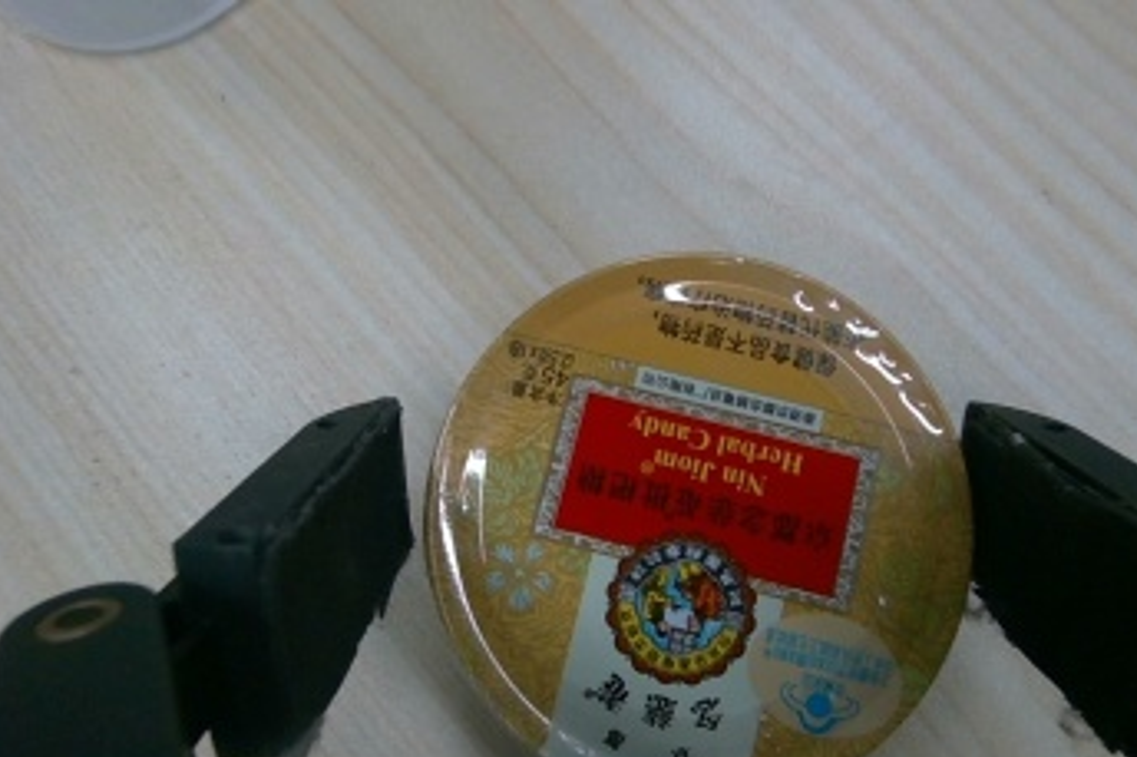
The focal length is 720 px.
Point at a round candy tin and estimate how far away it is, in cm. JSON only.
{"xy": [699, 504], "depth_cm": 9.0}
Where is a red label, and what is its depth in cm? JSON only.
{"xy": [669, 471], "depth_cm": 9.1}
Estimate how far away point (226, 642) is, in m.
0.061
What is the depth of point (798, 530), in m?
0.090
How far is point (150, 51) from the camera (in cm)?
12.5
